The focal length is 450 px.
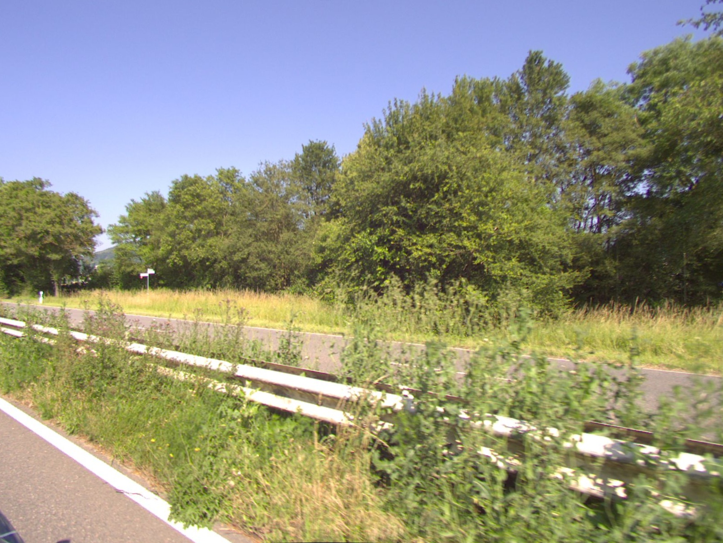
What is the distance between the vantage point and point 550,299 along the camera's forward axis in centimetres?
1446

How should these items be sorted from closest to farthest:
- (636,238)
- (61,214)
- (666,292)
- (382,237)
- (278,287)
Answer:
(382,237) < (636,238) < (666,292) < (278,287) < (61,214)

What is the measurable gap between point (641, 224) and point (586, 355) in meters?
13.4

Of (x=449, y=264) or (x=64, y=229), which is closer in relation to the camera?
(x=449, y=264)

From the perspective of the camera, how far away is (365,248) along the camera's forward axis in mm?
16356

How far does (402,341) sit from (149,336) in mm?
7638

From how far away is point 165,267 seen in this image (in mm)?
45341

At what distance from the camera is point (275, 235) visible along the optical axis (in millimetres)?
36686

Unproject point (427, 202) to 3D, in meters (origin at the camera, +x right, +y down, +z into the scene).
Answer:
(2.28, -2.32, 15.96)

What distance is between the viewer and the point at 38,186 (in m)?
51.1

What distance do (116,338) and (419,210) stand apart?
1037 centimetres

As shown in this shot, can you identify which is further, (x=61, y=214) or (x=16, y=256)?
(x=16, y=256)

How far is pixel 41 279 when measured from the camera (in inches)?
1865

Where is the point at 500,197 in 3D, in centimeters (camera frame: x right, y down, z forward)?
(404, -211, 1349)

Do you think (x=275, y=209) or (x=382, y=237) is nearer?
(x=382, y=237)

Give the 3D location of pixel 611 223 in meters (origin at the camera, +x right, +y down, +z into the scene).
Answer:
(12.41, -2.34, 23.52)

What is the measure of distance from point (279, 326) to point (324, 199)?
23981 millimetres

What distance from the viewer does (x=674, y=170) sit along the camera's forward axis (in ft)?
64.4

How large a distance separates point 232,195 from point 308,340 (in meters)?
27.3

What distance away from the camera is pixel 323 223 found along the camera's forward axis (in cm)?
3699

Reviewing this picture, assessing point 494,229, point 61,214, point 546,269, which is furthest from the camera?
point 61,214

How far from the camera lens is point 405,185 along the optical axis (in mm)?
16114

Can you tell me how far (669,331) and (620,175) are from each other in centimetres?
1561
